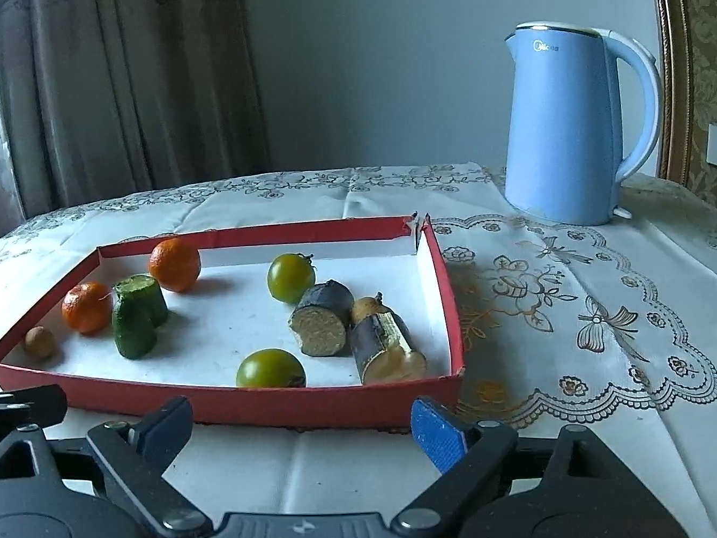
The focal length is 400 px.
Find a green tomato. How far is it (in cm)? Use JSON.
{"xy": [271, 368], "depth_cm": 19.4}
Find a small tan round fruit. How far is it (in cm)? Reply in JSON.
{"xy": [366, 309], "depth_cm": 22.8}
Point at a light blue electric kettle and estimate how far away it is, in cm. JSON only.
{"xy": [569, 126], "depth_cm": 32.7}
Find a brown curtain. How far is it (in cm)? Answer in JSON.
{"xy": [119, 72], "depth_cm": 80.1}
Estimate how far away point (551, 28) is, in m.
0.285
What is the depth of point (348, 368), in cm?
22.9
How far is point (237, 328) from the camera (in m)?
0.276
